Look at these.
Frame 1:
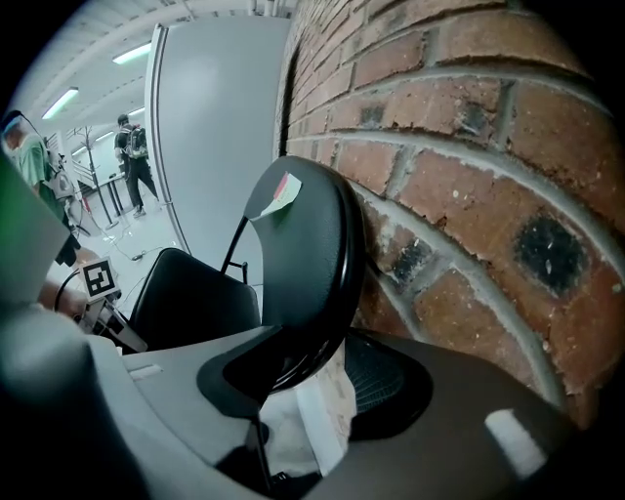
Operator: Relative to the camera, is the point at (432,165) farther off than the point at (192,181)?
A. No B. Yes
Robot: A
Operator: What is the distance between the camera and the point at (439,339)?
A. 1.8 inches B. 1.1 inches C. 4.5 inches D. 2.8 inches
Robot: D
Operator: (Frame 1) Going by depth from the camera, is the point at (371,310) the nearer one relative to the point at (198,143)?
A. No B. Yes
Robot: B
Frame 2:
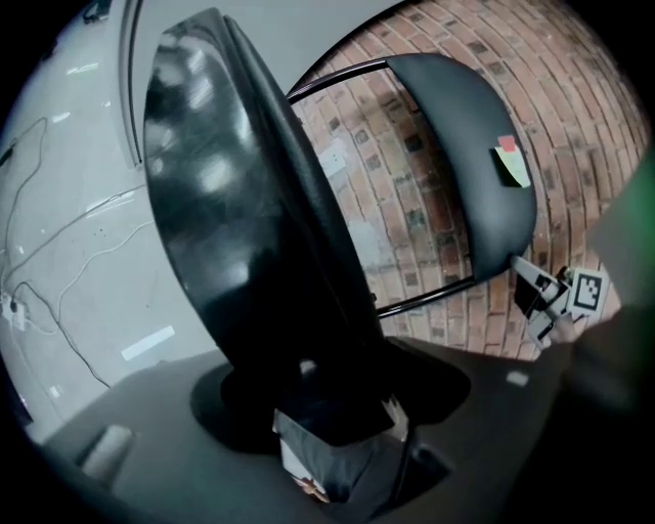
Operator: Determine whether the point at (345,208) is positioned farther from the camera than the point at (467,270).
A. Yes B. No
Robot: A
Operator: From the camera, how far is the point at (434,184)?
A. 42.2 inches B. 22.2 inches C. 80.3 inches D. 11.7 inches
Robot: D
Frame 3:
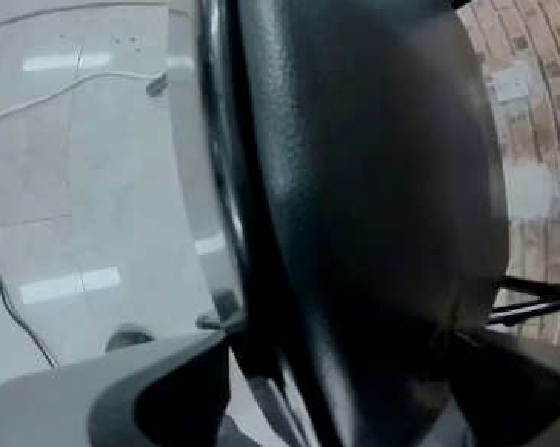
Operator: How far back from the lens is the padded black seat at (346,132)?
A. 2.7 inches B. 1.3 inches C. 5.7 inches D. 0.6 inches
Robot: A
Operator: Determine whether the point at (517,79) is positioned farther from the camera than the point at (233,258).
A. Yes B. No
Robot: A
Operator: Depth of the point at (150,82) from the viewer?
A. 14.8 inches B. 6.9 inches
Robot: A
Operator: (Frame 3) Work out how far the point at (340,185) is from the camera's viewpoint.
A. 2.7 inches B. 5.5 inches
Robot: A
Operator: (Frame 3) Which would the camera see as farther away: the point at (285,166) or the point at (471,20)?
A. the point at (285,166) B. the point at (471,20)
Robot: B
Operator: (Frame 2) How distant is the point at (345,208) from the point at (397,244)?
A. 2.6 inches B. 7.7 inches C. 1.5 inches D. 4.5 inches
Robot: B
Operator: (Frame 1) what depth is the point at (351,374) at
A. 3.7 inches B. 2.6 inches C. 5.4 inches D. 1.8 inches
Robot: A
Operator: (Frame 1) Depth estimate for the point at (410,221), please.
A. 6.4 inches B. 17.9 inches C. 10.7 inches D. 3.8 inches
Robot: D
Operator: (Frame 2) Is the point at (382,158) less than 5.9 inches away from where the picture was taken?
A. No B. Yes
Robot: A
